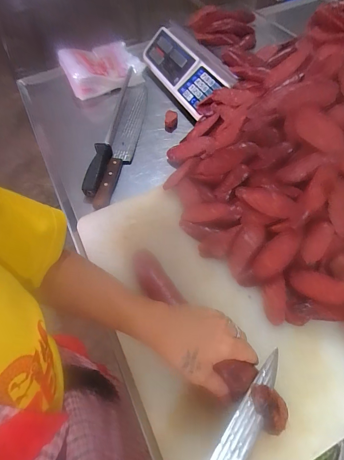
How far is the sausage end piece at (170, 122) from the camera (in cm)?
66.3
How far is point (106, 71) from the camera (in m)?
0.707
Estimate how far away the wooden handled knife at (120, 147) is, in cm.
63.0
